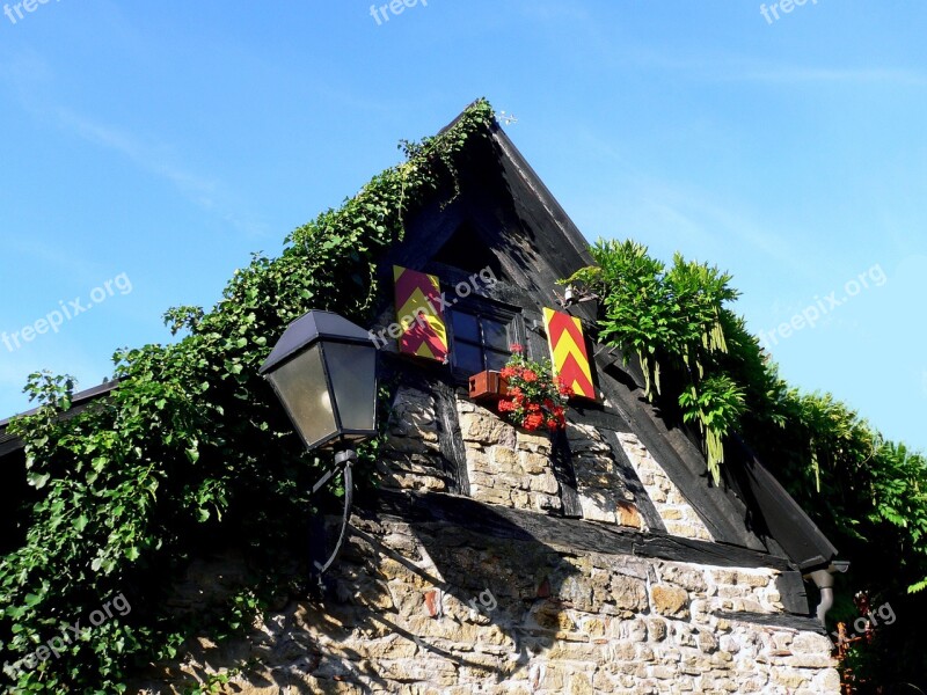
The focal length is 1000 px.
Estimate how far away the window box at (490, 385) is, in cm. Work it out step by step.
Edges: (468, 385), (507, 385)
True size: about 25.3 cm
Size in pixels = 507 - 468 = 39 px
Distance from the camera = focal length * true size / size in pixels = 1000 * 25.3 / 39 = 648.7 cm
